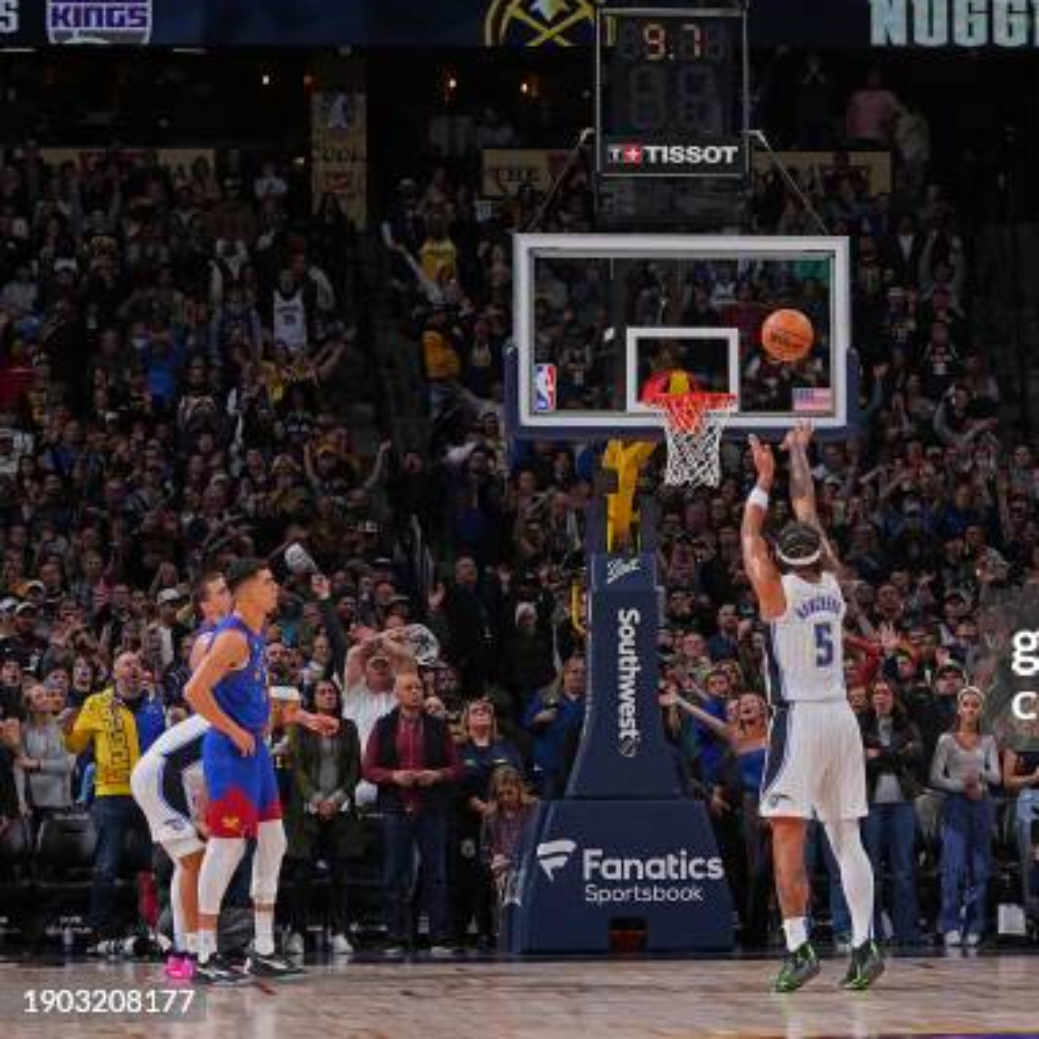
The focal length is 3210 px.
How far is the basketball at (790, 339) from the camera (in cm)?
1806.2
